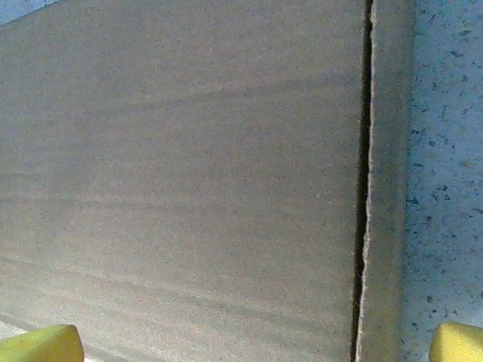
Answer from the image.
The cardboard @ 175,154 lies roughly 2.8 inches from the fingertips.
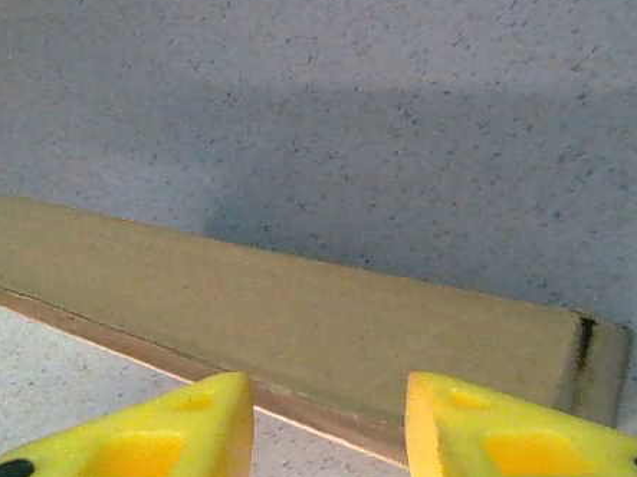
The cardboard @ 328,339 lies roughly 2.6 inches from the fingertips.
